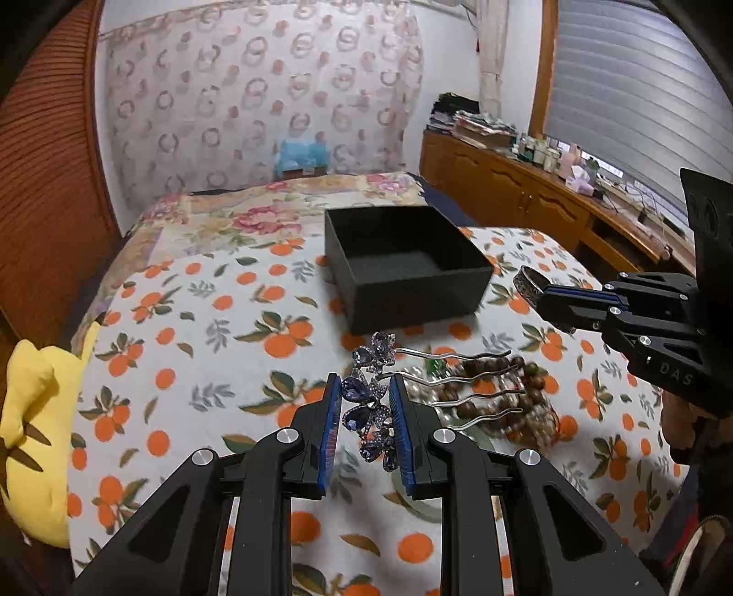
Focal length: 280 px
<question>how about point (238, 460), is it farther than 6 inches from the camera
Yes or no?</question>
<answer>no</answer>
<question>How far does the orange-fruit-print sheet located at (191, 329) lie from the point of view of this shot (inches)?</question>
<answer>8.8</answer>
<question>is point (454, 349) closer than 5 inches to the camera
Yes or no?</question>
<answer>no</answer>
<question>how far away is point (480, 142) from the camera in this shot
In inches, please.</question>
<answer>58.0</answer>
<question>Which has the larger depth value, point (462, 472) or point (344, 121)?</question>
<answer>point (344, 121)</answer>
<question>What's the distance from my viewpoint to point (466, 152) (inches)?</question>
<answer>63.0</answer>
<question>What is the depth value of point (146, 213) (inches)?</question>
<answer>37.7</answer>
